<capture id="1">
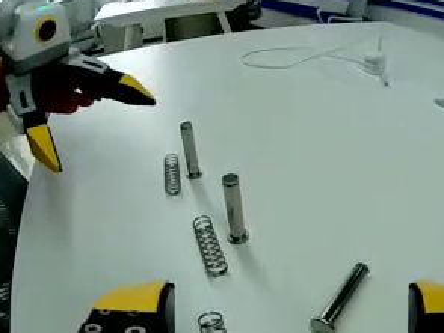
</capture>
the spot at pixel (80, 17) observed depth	9.6 ft
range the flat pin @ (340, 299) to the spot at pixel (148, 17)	7.5 ft
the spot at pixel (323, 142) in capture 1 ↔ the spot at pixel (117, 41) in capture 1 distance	9.1 ft
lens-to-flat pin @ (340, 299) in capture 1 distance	0.6 ft
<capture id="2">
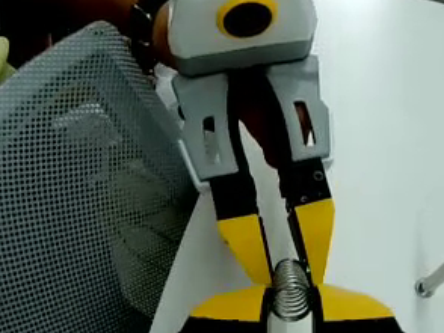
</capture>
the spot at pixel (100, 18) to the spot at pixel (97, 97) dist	0.3 ft
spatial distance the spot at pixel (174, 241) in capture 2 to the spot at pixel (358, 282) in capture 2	0.5 ft
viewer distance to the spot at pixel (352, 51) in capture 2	1.4 ft
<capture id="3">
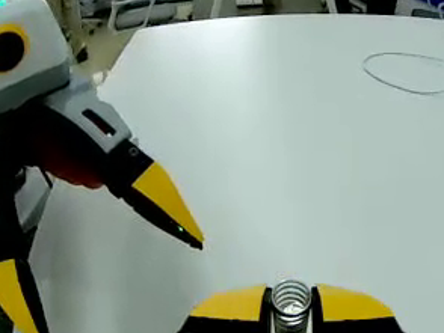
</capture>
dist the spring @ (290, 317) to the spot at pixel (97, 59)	10.3 ft
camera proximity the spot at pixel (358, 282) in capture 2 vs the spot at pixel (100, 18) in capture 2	the spot at pixel (358, 282) in capture 2
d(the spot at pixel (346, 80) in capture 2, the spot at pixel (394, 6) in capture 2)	1.1 ft
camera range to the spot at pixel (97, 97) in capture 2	0.7 ft
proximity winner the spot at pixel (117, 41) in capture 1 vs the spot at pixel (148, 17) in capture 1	the spot at pixel (148, 17) in capture 1
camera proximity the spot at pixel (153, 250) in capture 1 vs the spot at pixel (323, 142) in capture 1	the spot at pixel (153, 250) in capture 1
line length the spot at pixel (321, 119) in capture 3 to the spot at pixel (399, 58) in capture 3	0.9 ft
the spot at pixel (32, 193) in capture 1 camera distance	1.1 ft
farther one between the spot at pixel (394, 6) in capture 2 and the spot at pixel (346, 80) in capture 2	the spot at pixel (394, 6) in capture 2
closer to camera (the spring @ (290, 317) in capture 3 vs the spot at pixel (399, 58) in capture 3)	the spring @ (290, 317) in capture 3
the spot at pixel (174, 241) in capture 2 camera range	0.9 ft
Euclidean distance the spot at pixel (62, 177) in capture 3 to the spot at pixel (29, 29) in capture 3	0.3 ft
